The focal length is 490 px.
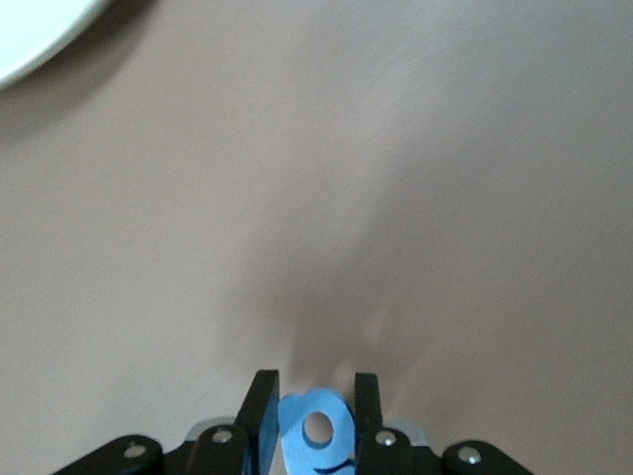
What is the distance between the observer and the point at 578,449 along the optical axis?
0.559ft

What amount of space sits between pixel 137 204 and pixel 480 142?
0.13 m

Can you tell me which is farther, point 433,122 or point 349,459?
point 433,122

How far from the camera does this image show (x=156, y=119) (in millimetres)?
182

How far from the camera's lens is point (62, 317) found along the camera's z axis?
187mm

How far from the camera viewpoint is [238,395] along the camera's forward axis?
0.18 metres

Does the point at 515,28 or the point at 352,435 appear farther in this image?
the point at 515,28

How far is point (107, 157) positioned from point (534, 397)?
0.591 feet

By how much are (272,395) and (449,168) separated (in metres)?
0.10

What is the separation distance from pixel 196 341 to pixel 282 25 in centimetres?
12.0

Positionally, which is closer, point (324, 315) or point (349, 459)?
point (349, 459)

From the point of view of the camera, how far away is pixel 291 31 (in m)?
0.18

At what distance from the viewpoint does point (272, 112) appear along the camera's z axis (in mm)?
178

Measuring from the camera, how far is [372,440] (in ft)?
0.38

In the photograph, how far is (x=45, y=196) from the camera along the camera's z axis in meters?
0.19

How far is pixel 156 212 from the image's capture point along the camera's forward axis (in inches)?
7.20

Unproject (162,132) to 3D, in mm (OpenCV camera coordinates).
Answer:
(-57, -39, 182)

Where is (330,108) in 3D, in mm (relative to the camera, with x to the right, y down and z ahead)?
(5, -47, 176)

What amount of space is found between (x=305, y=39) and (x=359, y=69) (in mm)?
23

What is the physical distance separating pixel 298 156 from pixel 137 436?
103mm

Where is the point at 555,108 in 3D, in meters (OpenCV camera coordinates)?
(0.086, -0.046, 0.168)
